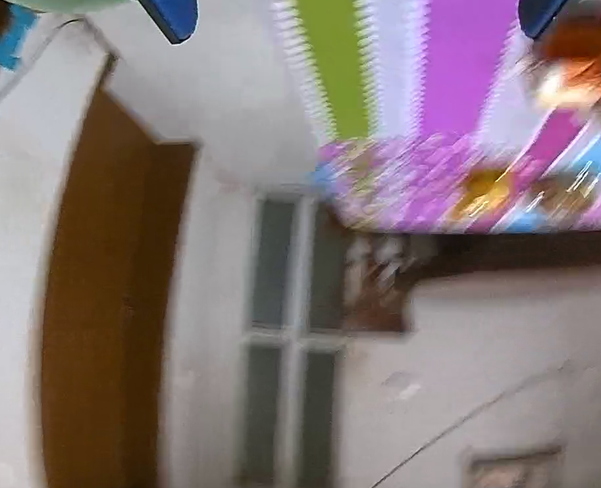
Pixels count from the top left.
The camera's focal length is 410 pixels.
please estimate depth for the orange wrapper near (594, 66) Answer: 0.17 m.
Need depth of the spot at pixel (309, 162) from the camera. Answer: Looks like 2.33 m.
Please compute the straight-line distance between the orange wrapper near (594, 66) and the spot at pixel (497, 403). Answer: Somewhere around 2.47 m.
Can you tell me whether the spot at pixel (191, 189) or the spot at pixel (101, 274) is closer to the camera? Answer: That would be the spot at pixel (101, 274).
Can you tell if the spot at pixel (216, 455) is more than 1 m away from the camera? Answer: Yes.
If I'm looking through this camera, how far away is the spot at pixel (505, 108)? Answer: Maybe 0.28 m.
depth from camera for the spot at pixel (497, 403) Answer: Depth: 2.13 m.
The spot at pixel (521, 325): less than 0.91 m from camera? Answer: No.
